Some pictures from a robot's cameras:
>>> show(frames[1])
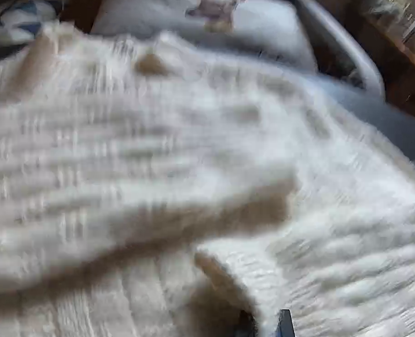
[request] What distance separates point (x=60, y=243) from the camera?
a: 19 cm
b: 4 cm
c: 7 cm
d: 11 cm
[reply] d: 11 cm
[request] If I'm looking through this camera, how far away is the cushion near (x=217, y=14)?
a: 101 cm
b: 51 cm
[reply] b: 51 cm
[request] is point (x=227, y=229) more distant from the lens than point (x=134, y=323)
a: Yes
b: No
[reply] a: Yes
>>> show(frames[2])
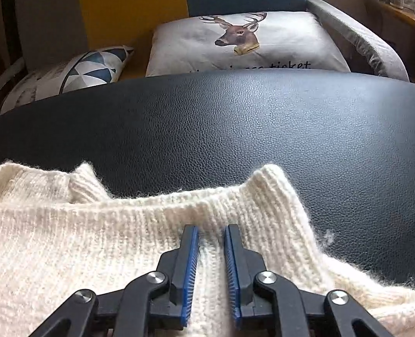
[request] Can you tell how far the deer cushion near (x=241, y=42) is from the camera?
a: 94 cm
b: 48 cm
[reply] b: 48 cm
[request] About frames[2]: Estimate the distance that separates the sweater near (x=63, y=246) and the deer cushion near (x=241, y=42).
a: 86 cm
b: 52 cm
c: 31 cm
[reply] b: 52 cm
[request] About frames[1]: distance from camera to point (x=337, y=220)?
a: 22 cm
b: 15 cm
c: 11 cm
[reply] b: 15 cm
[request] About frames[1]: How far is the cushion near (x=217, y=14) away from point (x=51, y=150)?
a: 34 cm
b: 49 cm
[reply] b: 49 cm
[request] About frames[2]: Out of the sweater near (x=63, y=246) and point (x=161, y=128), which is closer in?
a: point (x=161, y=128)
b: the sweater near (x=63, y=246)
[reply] b: the sweater near (x=63, y=246)
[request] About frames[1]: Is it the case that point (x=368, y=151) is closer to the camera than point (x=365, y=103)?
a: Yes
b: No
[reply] a: Yes
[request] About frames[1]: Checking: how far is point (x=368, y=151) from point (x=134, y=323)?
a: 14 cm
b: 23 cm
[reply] b: 23 cm
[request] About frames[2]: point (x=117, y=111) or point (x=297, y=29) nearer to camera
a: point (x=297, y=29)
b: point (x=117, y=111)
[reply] b: point (x=117, y=111)
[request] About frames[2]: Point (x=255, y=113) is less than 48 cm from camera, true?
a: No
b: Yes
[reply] b: Yes
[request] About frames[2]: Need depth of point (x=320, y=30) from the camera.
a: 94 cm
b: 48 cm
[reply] b: 48 cm
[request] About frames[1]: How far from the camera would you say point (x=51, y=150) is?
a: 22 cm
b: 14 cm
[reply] b: 14 cm
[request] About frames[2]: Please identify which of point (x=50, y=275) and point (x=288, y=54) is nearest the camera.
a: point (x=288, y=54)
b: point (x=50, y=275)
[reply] b: point (x=50, y=275)
